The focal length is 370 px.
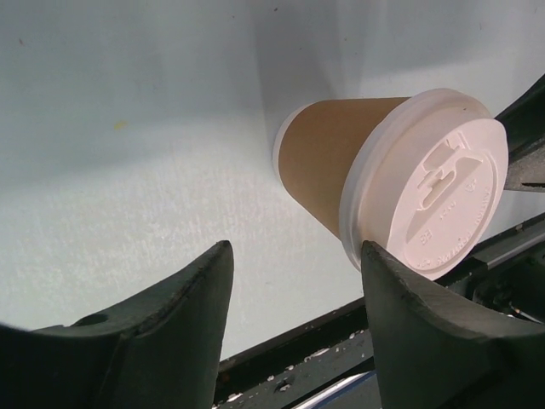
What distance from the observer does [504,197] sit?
0.375 meters

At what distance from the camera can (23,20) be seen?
0.491 ft

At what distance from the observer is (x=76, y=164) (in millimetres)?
175

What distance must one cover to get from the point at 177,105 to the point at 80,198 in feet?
0.211

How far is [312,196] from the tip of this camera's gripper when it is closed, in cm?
4.3

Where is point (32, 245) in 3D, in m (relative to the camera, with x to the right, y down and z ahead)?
(-0.111, 0.019, 0.177)

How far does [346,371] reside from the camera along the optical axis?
329 mm

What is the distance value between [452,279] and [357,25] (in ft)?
0.924

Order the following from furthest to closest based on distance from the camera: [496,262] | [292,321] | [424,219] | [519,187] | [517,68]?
1. [496,262]
2. [517,68]
3. [292,321]
4. [519,187]
5. [424,219]

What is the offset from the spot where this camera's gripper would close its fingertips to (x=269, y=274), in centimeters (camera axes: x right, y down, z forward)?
(-1.1, 3.0, 10.2)

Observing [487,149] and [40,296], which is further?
[40,296]

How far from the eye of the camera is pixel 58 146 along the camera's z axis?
16.9 cm

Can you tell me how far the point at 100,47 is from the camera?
16.4 cm

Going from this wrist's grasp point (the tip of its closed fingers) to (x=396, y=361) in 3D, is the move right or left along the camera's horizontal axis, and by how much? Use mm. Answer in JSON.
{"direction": "right", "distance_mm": 22}

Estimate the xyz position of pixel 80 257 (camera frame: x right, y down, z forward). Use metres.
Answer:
(-0.095, 0.027, 0.189)

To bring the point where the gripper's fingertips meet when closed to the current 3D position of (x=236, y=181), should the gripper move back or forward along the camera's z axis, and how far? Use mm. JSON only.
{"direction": "forward", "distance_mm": 68}

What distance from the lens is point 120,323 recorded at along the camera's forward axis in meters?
0.072

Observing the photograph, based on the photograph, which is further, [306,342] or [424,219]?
[306,342]

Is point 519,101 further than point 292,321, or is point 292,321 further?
point 292,321

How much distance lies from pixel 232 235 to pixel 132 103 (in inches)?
3.67

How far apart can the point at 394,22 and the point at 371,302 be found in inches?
7.69

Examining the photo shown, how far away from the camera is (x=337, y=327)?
12.11 inches

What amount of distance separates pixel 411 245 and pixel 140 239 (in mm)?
138

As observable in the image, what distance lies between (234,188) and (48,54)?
0.348 ft

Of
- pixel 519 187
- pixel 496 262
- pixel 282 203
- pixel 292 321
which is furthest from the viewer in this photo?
pixel 496 262

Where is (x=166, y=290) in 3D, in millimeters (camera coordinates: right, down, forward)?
(-27, 22, 96)

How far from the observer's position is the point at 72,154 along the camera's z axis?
0.567ft
